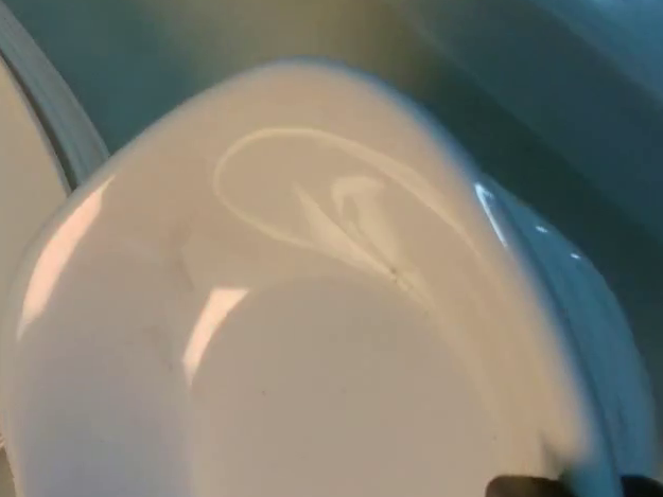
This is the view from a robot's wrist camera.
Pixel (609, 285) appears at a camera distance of 32 centimeters.
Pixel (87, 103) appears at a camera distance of 38 centimeters.
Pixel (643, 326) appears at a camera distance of 31 centimeters.
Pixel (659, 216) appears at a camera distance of 31 centimeters.
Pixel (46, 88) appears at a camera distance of 34 centimeters.
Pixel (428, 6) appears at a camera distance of 34 centimeters.
